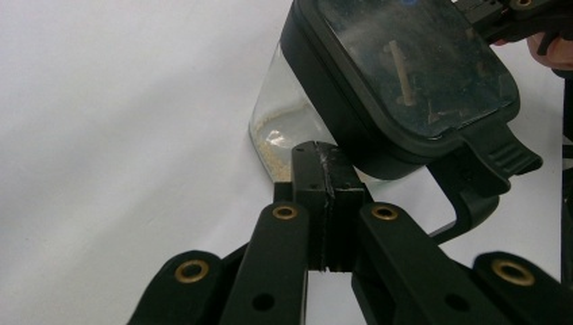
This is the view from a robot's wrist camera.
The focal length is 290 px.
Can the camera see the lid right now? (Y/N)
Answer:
Y
